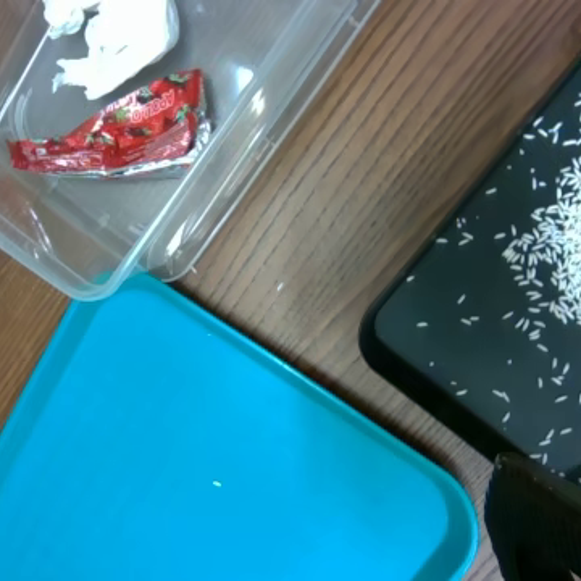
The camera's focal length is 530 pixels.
> What is the distance that the fingertips are from the white tissue seen at 133,26 (cm)?
29.2 centimeters.
> How far ahead, along the approach direction, is the red wrapper from the gripper fingers (cm)?
26.4 centimeters.
> The red wrapper: left or right of the hand?
Left.
> vertical gripper-frame offset to the red wrapper (cm)?
Up: 2.1 centimeters.
